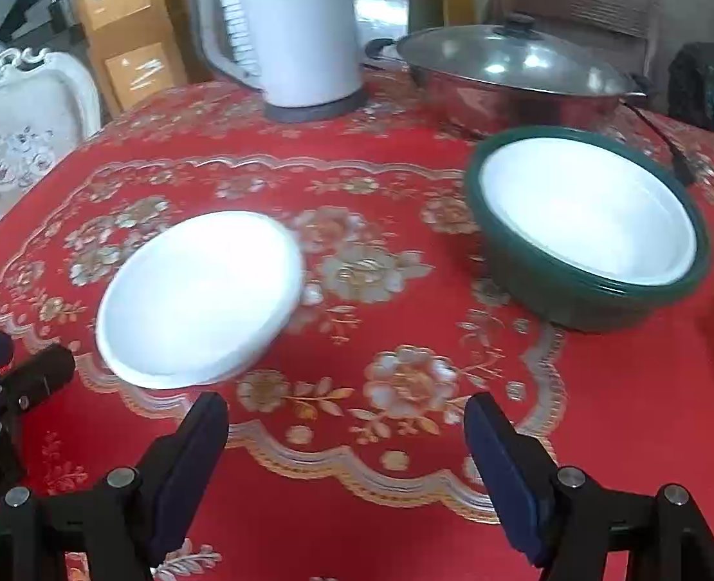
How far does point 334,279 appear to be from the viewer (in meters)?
0.26

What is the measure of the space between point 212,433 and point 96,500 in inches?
1.62

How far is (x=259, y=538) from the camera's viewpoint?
0.526ft

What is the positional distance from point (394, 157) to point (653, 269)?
24.8 cm

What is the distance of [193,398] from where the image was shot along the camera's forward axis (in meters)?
0.21

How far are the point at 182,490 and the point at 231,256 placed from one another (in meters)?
0.19

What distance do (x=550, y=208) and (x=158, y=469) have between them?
10.91 inches

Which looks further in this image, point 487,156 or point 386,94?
point 386,94

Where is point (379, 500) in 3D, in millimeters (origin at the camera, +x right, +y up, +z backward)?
(11, -99, -169)

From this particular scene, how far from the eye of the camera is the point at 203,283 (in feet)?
0.83

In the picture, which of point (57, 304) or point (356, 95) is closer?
point (57, 304)

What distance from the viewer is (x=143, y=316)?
0.23 metres

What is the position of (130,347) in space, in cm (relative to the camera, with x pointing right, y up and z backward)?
(-13.4, -3.4, -20.7)

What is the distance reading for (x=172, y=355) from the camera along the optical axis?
0.757 feet

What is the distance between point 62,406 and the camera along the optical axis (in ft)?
0.70

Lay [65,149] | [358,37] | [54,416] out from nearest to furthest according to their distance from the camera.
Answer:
[54,416] → [358,37] → [65,149]

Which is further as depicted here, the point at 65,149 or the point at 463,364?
the point at 65,149

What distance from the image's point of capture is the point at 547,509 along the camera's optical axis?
0.216 ft

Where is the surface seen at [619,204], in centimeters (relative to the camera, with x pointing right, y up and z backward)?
(19.3, 6.3, -24.1)

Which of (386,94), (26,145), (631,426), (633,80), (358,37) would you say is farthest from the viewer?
(26,145)

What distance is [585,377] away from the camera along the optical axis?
0.20 metres

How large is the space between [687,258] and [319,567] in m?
0.26

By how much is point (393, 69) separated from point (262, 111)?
22.9 centimetres
